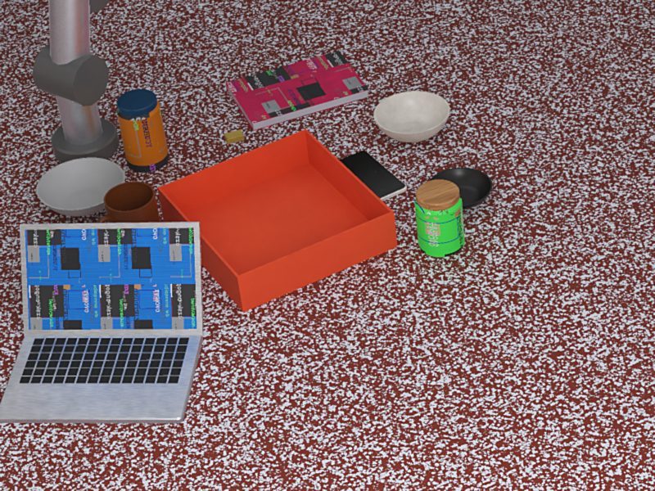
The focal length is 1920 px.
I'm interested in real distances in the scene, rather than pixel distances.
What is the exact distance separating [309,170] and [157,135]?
288 mm

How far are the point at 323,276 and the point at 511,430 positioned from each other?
1.640 feet

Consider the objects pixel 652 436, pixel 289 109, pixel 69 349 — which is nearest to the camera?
pixel 652 436

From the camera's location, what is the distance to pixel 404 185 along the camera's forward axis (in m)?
3.44

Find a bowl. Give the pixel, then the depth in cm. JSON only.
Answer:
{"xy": [79, 186], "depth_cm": 354.5}

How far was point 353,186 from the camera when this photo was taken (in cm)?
338.3

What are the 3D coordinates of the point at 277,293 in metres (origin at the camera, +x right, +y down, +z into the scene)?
(-0.083, 0.081, 3.232)

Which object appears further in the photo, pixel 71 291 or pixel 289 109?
pixel 289 109

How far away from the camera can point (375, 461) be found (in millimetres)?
2901

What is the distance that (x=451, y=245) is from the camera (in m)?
3.26

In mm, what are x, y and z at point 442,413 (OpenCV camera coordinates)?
(178, 261, 2970)

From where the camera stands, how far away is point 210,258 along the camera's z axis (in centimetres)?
327.0

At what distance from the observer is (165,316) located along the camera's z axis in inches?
124.64

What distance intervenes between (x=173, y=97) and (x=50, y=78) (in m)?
0.32

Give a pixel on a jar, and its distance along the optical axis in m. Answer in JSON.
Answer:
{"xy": [142, 131], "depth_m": 3.505}

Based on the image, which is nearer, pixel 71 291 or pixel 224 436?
pixel 224 436

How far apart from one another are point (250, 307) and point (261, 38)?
2.847 ft

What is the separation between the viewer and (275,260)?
125.86 inches

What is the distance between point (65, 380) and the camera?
3104mm
